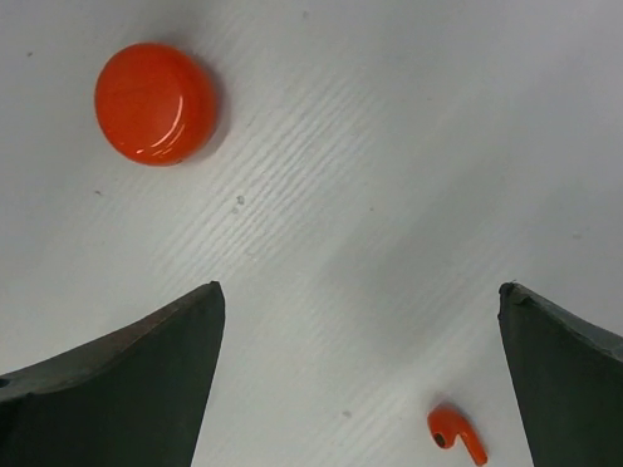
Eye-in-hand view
From the hand's current position, the red earbud at (449, 423) is to the right.
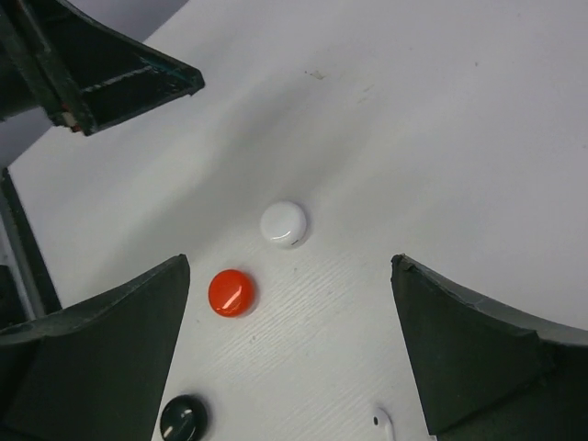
From the hand's current position, the white earbud at (382, 423) is to the right.
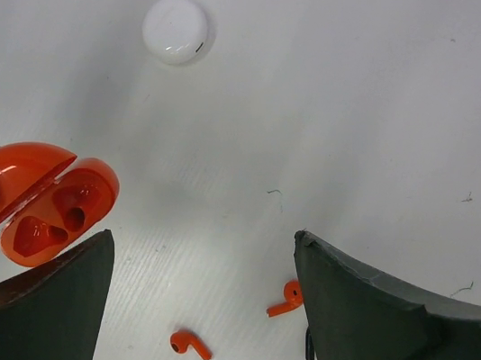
From the hand's current position, the tiny red earbud at (183, 338) is to the left.
